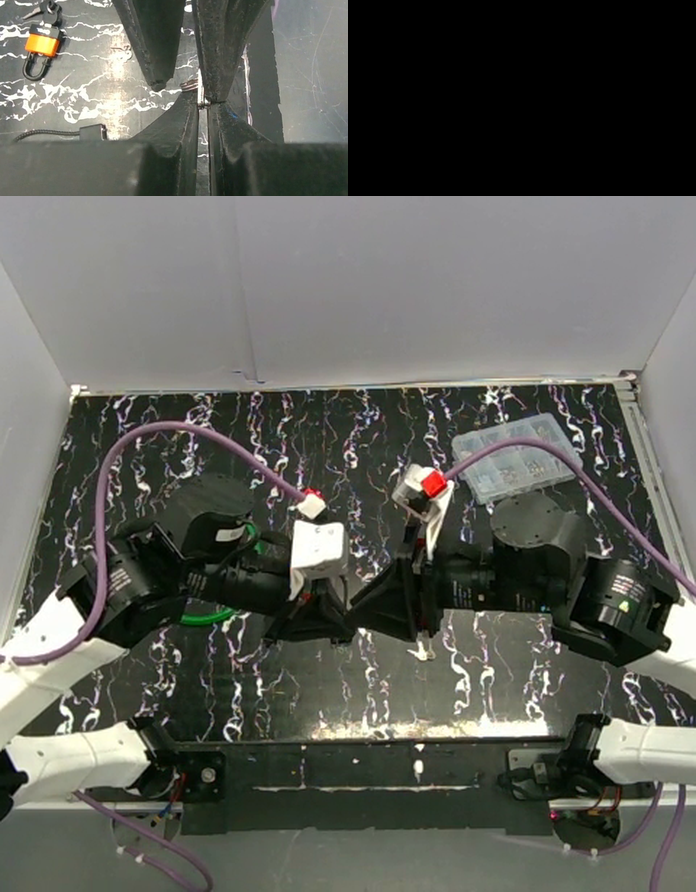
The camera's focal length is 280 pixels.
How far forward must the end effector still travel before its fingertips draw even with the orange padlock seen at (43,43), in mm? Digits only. 207
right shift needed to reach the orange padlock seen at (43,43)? No
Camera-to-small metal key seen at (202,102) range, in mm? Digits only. 115
